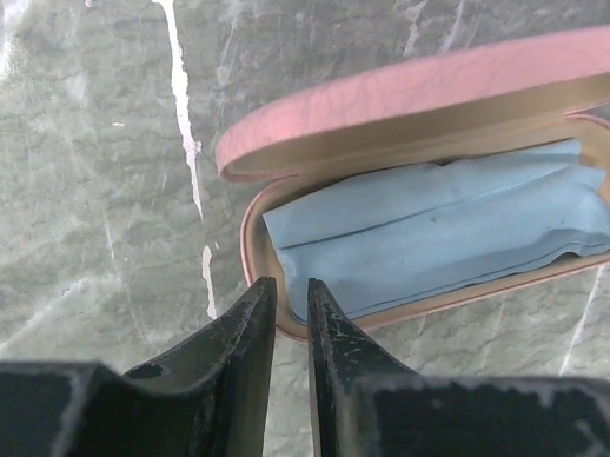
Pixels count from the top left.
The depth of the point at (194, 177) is 18.1 cm.
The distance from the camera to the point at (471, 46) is 18.7 cm.
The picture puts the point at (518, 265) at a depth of 18.3 cm.
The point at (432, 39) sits 18.5 cm from the camera.
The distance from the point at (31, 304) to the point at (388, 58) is 17.1 cm.
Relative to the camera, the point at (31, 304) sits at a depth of 17.9 cm.
